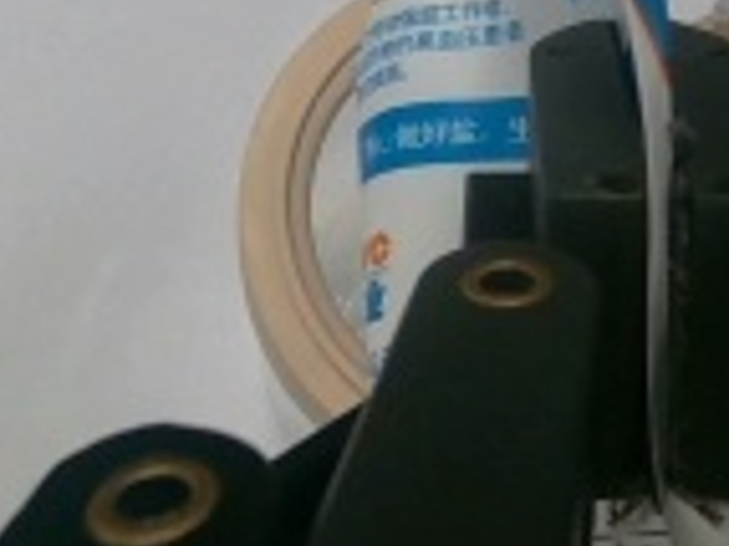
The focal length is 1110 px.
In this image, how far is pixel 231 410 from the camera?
0.24 m

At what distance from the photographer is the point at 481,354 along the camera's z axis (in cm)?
7.3

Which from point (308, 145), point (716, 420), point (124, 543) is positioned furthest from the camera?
point (308, 145)

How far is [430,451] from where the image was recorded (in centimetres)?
6.5

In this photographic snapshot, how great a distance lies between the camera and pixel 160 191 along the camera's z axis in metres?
0.25

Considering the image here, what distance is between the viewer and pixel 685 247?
84 millimetres

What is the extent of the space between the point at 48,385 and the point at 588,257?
0.575ft

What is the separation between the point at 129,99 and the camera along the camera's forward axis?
0.26m

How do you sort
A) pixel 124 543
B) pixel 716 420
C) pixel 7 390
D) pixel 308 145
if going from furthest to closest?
pixel 7 390 → pixel 308 145 → pixel 716 420 → pixel 124 543

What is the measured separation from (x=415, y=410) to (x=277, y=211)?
0.09m

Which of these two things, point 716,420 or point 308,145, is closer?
point 716,420

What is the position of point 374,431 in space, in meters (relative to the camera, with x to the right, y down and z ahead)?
(0.001, 0.009, 0.067)

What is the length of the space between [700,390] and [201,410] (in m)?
0.17

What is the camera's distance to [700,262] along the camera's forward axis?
0.274 ft

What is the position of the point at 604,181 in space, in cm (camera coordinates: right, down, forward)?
(1.9, -0.7, 8.8)

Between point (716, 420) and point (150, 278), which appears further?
point (150, 278)

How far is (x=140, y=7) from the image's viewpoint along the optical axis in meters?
0.26

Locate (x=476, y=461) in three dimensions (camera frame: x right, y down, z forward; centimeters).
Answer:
(0.7, 1.1, 6.4)

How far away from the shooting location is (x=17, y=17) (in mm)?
261

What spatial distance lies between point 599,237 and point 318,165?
3.09 inches

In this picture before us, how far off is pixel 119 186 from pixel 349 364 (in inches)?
4.81

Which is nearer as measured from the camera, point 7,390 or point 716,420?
point 716,420

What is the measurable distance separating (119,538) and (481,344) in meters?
0.03
